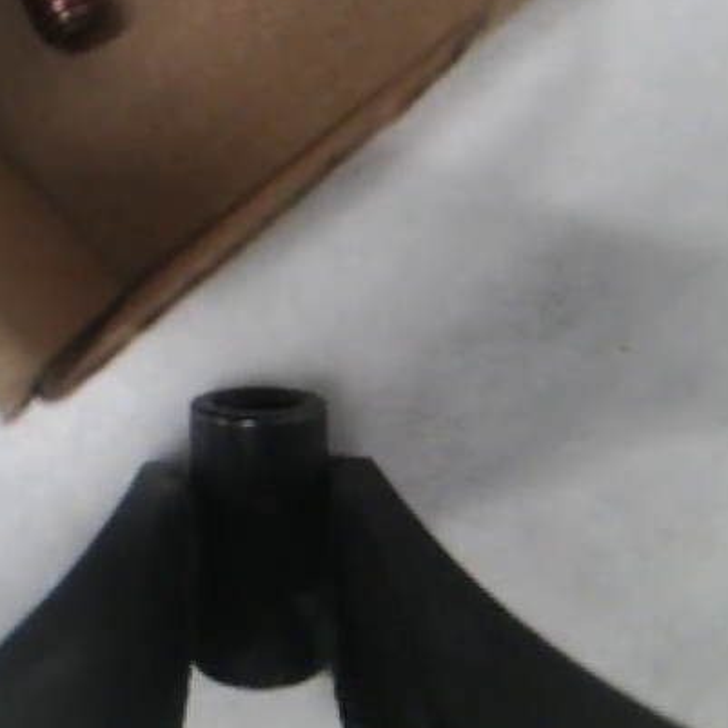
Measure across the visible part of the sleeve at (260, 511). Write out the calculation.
True size ≈ 3.7 cm
Edge pixels: (258, 387), (265, 686)
Size in the image = sqrt((265 - 258)^2 + (686 - 387)^2) = 299 px
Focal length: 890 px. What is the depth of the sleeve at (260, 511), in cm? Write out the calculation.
Depth = focal length * true size / size in the image = 890 * 3.7 / 299 = 11.0 cm
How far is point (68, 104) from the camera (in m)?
0.123
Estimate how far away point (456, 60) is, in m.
0.123
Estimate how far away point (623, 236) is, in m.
0.130
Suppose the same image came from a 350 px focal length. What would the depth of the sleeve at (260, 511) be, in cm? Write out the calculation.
Depth = focal length * true size / size in the image = 350 * 3.7 / 299 = 4.3 cm
